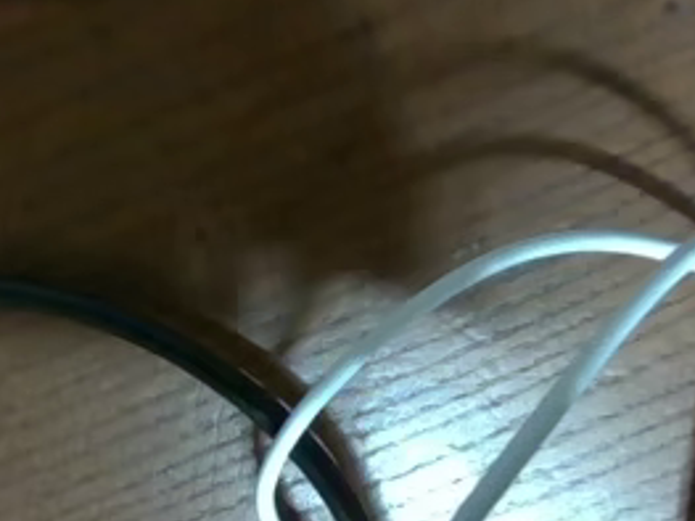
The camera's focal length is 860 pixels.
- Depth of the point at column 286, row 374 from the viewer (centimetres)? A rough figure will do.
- Estimated at 13 cm.
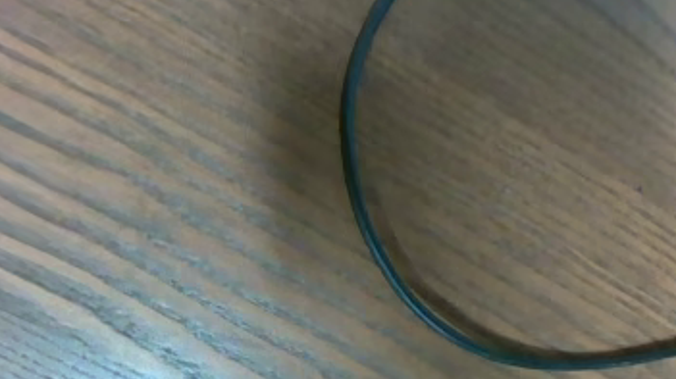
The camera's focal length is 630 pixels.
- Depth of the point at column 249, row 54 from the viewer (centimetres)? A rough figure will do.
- Estimated at 23 cm.
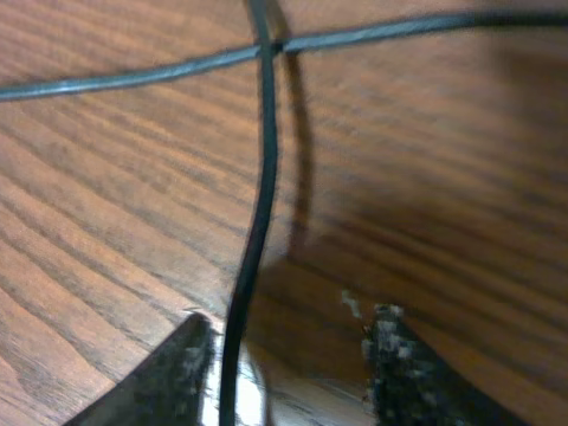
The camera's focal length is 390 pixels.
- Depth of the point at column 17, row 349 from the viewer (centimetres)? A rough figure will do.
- Estimated at 13 cm.
